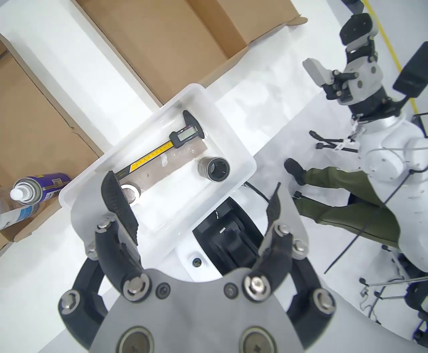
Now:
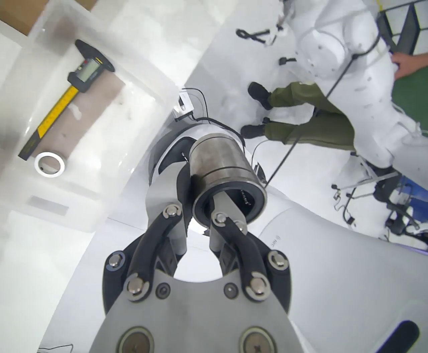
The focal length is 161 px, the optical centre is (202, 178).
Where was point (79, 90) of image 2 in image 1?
[174, 145]
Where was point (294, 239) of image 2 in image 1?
[338, 336]
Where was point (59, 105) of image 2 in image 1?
[154, 152]
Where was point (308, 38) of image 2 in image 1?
[374, 152]
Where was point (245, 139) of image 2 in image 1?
hidden
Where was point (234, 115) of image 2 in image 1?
[267, 183]
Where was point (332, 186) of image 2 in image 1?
[360, 279]
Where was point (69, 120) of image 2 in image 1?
[156, 164]
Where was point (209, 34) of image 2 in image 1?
[279, 125]
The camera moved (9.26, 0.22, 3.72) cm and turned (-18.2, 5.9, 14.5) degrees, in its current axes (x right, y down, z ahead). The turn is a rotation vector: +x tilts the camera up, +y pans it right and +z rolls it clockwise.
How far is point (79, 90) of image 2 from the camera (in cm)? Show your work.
Match in image 1: (174, 145)
Lens distortion: too large to triangulate
Depth by eye ≈ 26.5 cm
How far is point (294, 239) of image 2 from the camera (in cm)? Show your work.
Match in image 1: (338, 336)
Lens distortion: too large to triangulate
Depth by eye ≈ 33.7 cm
